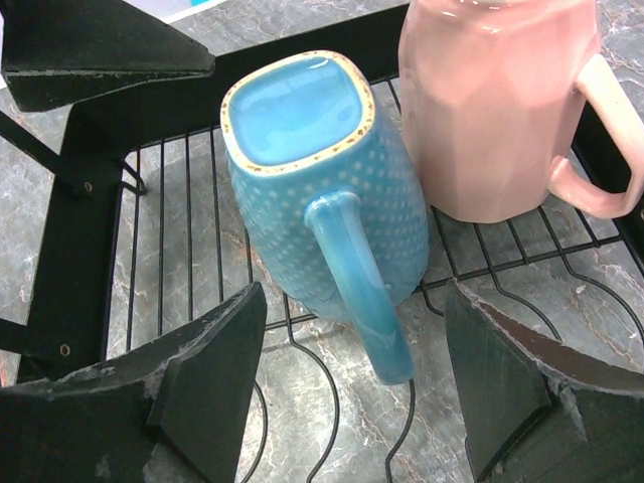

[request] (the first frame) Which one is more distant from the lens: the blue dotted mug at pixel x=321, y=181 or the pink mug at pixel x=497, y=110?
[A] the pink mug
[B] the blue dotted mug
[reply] [A]
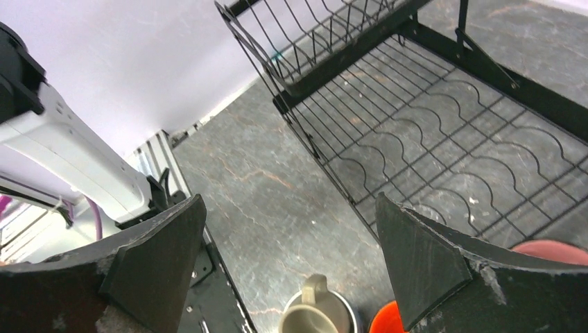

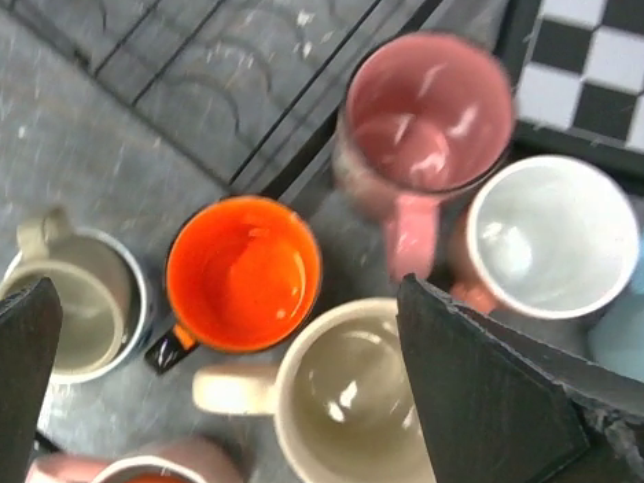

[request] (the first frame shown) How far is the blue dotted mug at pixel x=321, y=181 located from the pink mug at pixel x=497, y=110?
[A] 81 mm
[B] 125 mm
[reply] [A]
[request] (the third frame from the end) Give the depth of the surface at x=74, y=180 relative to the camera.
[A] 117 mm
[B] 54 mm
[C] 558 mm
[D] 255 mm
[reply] [D]
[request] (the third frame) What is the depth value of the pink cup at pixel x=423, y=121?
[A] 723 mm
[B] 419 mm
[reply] [B]
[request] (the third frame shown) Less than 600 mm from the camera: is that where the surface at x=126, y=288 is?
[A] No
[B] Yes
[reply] [B]
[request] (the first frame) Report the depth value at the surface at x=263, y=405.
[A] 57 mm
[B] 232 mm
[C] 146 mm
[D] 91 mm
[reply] [B]
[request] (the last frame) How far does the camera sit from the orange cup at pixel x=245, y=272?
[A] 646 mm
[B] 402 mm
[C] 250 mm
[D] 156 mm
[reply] [B]
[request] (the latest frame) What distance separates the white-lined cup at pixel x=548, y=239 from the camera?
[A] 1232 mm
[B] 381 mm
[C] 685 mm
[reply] [B]
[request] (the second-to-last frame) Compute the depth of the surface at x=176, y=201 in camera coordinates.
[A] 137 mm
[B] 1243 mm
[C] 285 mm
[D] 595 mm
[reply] [D]
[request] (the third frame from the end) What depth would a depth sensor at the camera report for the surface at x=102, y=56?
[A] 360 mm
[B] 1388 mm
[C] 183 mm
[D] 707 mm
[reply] [C]
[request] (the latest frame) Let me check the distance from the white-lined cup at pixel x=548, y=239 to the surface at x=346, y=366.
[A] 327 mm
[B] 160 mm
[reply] [B]
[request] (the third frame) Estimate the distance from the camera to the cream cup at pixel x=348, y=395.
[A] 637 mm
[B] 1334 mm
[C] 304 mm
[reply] [C]
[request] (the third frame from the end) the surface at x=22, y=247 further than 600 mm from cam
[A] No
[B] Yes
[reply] [A]
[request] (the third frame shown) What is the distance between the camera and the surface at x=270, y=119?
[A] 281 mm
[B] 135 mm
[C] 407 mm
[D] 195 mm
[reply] [C]
